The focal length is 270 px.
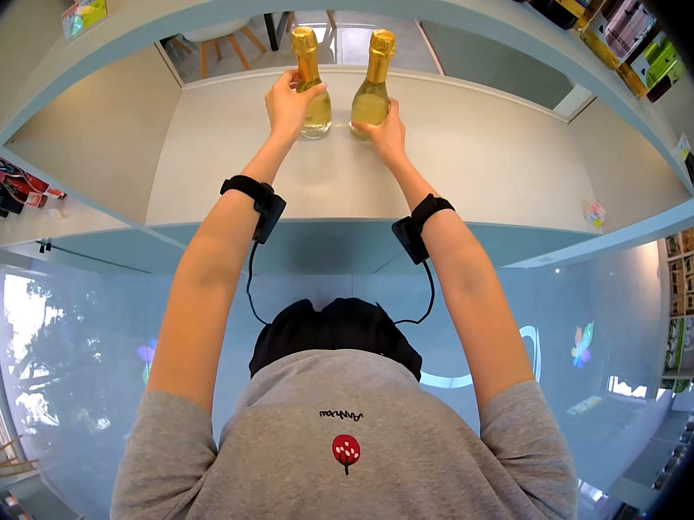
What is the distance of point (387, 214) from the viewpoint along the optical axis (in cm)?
48.1

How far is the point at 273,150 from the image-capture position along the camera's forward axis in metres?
0.306

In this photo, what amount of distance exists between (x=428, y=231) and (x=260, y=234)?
0.219 metres

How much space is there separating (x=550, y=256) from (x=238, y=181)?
146.0cm

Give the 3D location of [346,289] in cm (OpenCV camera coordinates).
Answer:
(-0.1, 14.8, 134.6)

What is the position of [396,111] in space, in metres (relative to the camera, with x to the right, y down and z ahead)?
(0.088, -0.254, 0.401)

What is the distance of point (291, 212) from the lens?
1.505 ft

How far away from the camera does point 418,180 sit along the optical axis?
35.1 cm

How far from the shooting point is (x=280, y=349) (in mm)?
391

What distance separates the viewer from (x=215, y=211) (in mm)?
258

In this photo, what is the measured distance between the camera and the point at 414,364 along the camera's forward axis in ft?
1.379

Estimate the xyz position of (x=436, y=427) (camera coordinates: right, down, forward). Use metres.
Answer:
(0.075, 0.135, 0.177)

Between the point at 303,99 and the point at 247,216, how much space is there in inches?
7.77

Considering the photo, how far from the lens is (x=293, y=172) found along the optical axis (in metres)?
0.466

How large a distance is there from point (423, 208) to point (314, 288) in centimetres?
106.2

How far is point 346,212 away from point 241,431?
0.383 metres

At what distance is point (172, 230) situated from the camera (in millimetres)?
441

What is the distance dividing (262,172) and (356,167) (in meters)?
0.224
